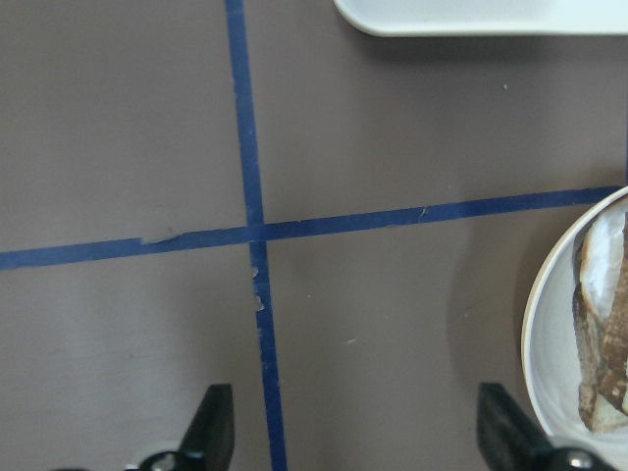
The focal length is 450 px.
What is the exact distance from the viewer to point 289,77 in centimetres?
24.3

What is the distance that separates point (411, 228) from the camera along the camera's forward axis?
26.5 centimetres

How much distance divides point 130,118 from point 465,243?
0.657ft

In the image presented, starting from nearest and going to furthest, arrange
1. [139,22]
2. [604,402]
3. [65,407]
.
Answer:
[139,22] → [65,407] → [604,402]

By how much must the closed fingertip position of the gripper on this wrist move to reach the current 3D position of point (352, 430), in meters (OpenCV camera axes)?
(0.010, 0.063, 0.121)

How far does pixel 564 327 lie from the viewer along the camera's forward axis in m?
0.276

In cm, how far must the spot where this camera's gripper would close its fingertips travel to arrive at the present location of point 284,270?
11.0

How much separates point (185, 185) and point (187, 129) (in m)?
0.030

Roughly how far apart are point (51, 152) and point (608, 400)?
1.150 feet

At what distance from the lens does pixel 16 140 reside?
0.754 feet

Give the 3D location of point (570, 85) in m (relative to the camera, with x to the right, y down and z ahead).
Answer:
(0.147, -0.087, 0.264)

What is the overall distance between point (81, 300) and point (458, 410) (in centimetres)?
23.5

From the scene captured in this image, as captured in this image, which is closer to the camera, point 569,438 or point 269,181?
point 269,181

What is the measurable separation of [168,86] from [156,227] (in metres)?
0.074

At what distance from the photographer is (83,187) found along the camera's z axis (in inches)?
9.36

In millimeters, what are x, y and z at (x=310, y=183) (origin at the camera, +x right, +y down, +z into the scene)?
(-4, -28, 253)

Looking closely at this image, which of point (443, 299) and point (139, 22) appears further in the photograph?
point (443, 299)

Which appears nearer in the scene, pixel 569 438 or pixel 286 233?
pixel 286 233

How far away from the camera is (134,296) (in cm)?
25.0

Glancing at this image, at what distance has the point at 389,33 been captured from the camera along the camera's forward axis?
236mm

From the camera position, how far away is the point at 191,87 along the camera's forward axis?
0.778 ft

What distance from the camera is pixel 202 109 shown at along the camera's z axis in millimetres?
239

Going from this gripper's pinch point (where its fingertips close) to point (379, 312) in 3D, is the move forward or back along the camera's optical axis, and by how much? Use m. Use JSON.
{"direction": "forward", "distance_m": 0.111}

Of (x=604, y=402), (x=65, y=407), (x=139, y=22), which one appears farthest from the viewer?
(x=604, y=402)

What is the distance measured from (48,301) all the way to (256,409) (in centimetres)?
13.1

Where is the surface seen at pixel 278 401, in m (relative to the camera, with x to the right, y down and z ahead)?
(-0.024, 0.100, 0.272)

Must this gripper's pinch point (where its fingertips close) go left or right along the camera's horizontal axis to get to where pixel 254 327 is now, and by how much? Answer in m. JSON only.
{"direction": "left", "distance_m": 0.049}
